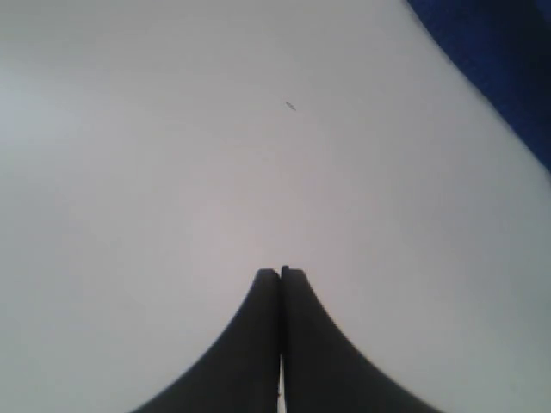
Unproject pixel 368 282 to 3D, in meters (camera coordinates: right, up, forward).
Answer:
(0.045, -0.046, 0.204)

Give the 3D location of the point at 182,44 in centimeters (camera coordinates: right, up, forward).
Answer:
(-4.9, 7.7, 22.8)

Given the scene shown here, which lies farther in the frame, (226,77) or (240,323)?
(226,77)

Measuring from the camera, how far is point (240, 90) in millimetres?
220

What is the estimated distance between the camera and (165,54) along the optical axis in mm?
230

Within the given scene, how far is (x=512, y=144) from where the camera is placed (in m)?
0.19

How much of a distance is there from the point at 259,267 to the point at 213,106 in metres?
0.09

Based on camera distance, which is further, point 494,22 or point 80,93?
point 80,93

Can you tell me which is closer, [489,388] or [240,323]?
[240,323]

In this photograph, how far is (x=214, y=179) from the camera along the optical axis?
0.731ft

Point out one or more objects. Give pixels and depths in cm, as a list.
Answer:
- towel (507,59): 19.1 cm

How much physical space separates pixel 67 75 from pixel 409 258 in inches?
8.36

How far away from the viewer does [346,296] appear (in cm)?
20.6

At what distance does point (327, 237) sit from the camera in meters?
0.21

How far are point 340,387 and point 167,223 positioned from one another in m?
0.18

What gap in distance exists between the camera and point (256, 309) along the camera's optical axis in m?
0.09

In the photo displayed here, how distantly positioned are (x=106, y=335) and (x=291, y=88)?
16.8 cm

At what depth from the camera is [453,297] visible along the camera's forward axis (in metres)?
0.20
